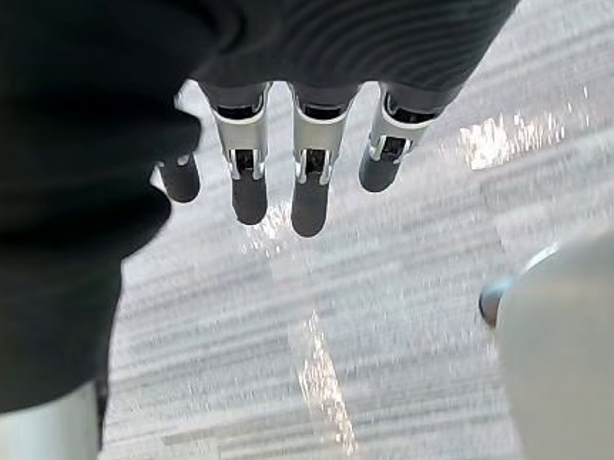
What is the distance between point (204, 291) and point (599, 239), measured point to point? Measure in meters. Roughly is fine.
0.57 meters
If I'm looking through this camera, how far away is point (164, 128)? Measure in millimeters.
54 millimeters
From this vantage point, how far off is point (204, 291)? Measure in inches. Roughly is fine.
26 inches
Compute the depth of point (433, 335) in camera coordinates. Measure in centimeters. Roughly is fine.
54 centimeters
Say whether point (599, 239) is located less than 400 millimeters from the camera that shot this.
yes
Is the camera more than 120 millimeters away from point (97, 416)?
no
